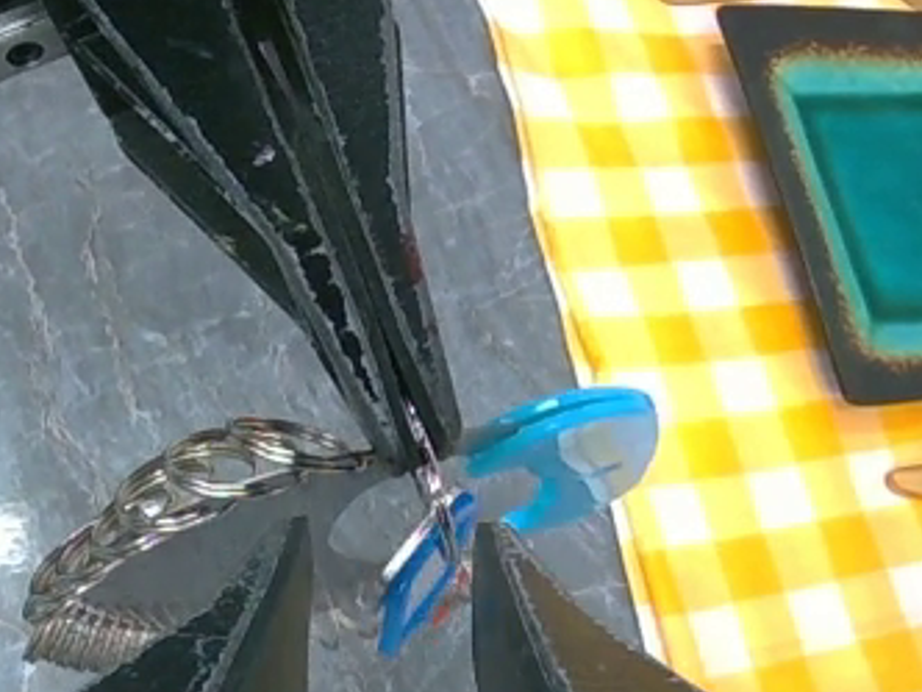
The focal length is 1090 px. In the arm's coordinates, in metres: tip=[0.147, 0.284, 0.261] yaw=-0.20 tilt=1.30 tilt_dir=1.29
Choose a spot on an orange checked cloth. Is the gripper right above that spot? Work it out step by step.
Orange checked cloth: at (828, 601)
Where the gripper would land: (359, 586)
Gap right in the picture ~ 0.240 m
Gap up in the picture ~ 0.060 m
Picture right, in the arm's axes = (cos(yaw), sin(yaw)) = (cos(-0.20), sin(-0.20)) = (0.980, -0.199)
Picture up, in the arm's axes = (-sin(yaw), cos(yaw)) = (0.199, 0.980)
Move = gap right * picture right + gap up * picture up = 0.240 * (0.980, -0.199) + 0.060 * (0.199, 0.980) = (0.247, 0.011) m
Goal = tip + move = (0.147, 0.284) + (0.247, 0.011) = (0.394, 0.295) m
Length of the move = sqrt(0.247**2 + 0.011**2) = 0.247 m
Lined up (within 0.02 m)? 0.247 >= 0.02, so no
